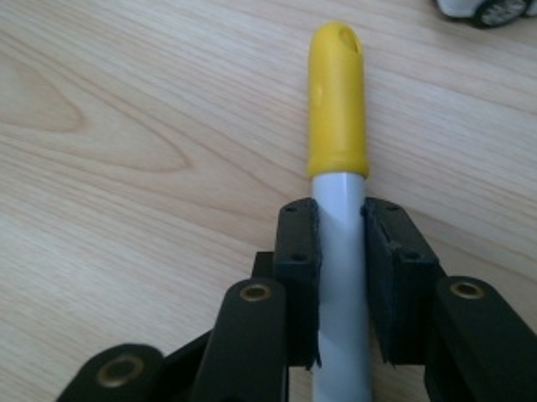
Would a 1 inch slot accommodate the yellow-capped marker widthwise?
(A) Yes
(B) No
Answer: A
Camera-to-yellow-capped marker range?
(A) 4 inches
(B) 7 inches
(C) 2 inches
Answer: A
